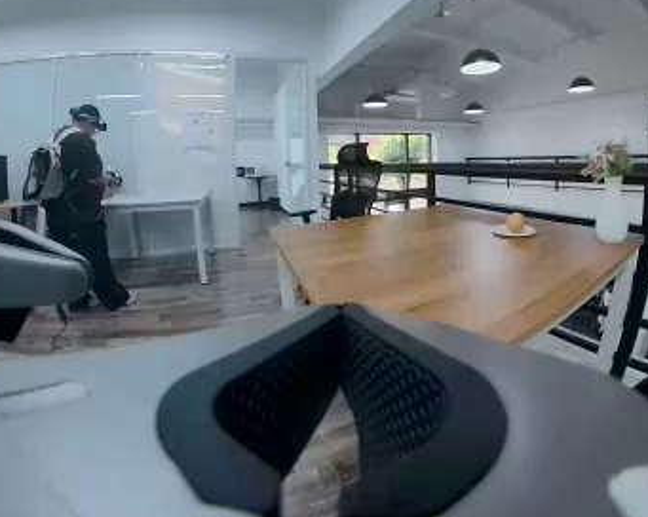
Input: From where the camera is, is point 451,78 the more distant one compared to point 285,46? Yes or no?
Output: Yes.
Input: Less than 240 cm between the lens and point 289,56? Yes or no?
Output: No.
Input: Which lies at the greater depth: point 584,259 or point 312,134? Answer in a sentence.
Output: I think point 312,134.
